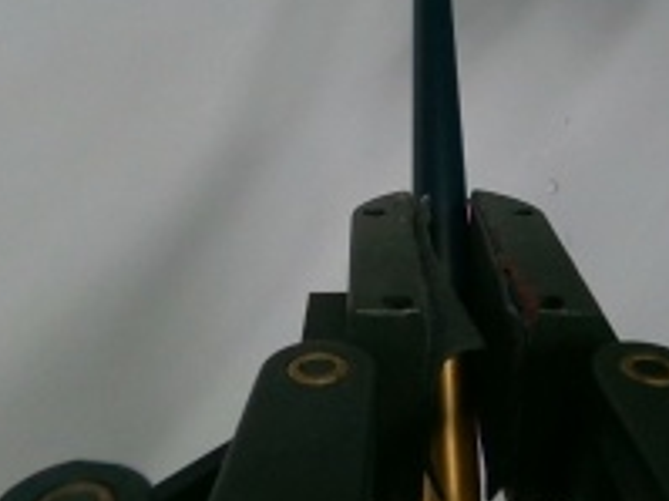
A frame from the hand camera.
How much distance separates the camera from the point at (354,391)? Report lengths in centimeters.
6.7 cm

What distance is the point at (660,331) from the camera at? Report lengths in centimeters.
19.4 cm

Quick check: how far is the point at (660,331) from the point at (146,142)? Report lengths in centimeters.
14.2 cm

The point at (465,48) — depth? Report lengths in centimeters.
18.8 cm

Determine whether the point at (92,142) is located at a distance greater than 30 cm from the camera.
no

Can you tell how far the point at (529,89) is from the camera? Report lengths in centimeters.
19.1 cm

